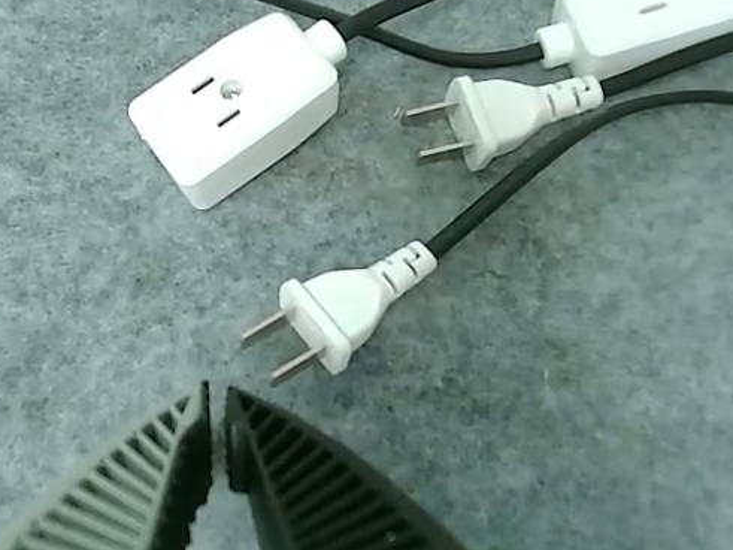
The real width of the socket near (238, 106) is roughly 1.1 in.
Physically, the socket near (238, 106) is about 2.0 in in length.
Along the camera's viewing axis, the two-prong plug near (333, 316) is 5.6 in out.
